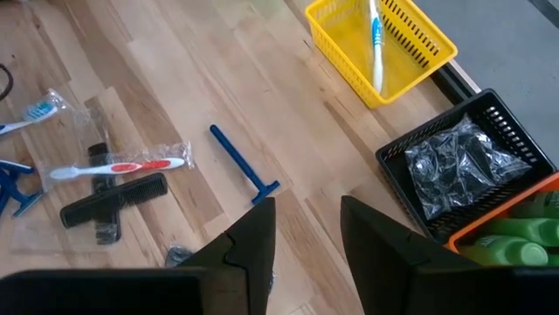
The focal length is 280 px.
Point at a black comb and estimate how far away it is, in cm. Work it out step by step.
Pixel: (131, 193)
Endpoints: (61, 219), (165, 181)
Size in pixels = √((165 − 61)² + (219 − 181)²) = 111 px
Real size ≈ 13.1 cm
Distance from the camera = focal length × real size / size in pixels = 280 × 13.1 / 111 = 33.0 cm
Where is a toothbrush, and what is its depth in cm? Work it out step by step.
Pixel: (66, 173)
Endpoints: (50, 175), (184, 162)
Size in pixels = √((184 − 50)² + (175 − 162)²) = 135 px
Real size ≈ 17.3 cm
Distance from the camera = focal length × real size / size in pixels = 280 × 17.3 / 135 = 35.9 cm
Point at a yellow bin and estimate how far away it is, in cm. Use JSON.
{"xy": [417, 48], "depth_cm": 35.8}
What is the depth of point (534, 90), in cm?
125.8
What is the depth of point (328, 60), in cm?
38.3
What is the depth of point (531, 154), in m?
0.300
